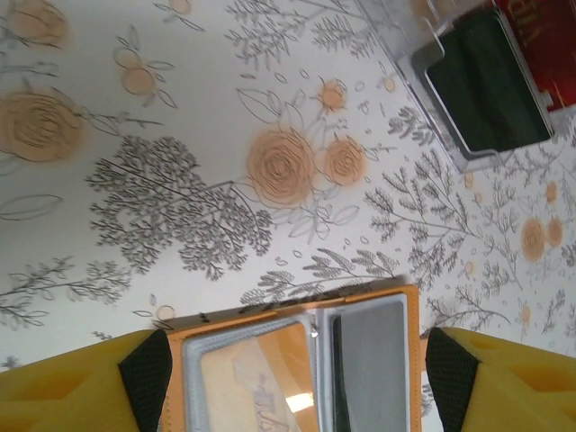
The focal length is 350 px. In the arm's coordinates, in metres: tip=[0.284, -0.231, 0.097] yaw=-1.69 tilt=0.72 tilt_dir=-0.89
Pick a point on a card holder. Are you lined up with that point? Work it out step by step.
Card holder: at (288, 312)
Spot straight below the gripper: (204, 297)
Offset right in the picture: about 0.043 m
Offset up in the picture: about -0.012 m
Picture right, in the arm's axes = (cos(yaw), sin(yaw)) = (cos(-1.69), sin(-1.69)) = (-0.119, -0.993)
Picture up, in the arm's axes = (-sin(yaw), cos(yaw)) = (0.993, -0.119)
Move = offset right * picture right + offset up * picture up = 0.043 * (-0.119, -0.993) + (-0.012) * (0.993, -0.119) = (-0.017, -0.041) m
Target = tip + move = (0.284, -0.231) + (-0.017, -0.041) = (0.267, -0.272) m
Length of the move = sqrt((-0.017)^2 + (-0.041)^2) = 0.044 m
Lined up (within 0.02 m)? 0.044 >= 0.02, so no
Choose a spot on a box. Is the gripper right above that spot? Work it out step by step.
Box: at (450, 144)
Spot straight below the gripper: (204, 297)
Offset right in the picture: about 0.181 m
Offset up in the picture: about 0.091 m
Picture right, in the arm's axes = (cos(yaw), sin(yaw)) = (cos(-1.69), sin(-1.69)) = (-0.119, -0.993)
Picture up, in the arm's axes = (-sin(yaw), cos(yaw)) = (0.993, -0.119)
Move = offset right * picture right + offset up * picture up = 0.181 * (-0.119, -0.993) + 0.091 * (0.993, -0.119) = (0.069, -0.191) m
Target = tip + move = (0.284, -0.231) + (0.069, -0.191) = (0.353, -0.422) m
Length of the move = sqrt(0.069^2 + (-0.191)^2) = 0.203 m
Lined up (within 0.02 m)? 0.203 >= 0.02, so no
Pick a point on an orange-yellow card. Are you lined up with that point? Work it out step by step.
Orange-yellow card: at (261, 378)
Spot straight below the gripper: (204, 297)
Offset right in the picture: about 0.024 m
Offset up in the picture: about -0.039 m
Picture right, in the arm's axes = (cos(yaw), sin(yaw)) = (cos(-1.69), sin(-1.69)) = (-0.119, -0.993)
Picture up, in the arm's axes = (-sin(yaw), cos(yaw)) = (0.993, -0.119)
Move = offset right * picture right + offset up * picture up = 0.024 * (-0.119, -0.993) + (-0.039) * (0.993, -0.119) = (-0.042, -0.019) m
Target = tip + move = (0.284, -0.231) + (-0.042, -0.019) = (0.242, -0.250) m
Length of the move = sqrt((-0.042)^2 + (-0.019)^2) = 0.046 m
Lined up (within 0.02 m)? 0.046 >= 0.02, so no
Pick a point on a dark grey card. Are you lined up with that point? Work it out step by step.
Dark grey card: at (373, 360)
Spot straight below the gripper: (204, 297)
Offset right in the picture: about 0.097 m
Offset up in the picture: about -0.046 m
Picture right, in the arm's axes = (cos(yaw), sin(yaw)) = (cos(-1.69), sin(-1.69)) = (-0.119, -0.993)
Picture up, in the arm's axes = (-sin(yaw), cos(yaw)) = (0.993, -0.119)
Move = offset right * picture right + offset up * picture up = 0.097 * (-0.119, -0.993) + (-0.046) * (0.993, -0.119) = (-0.057, -0.091) m
Target = tip + move = (0.284, -0.231) + (-0.057, -0.091) = (0.227, -0.322) m
Length of the move = sqrt((-0.057)^2 + (-0.091)^2) = 0.107 m
Lined up (within 0.02 m)? 0.107 >= 0.02, so no
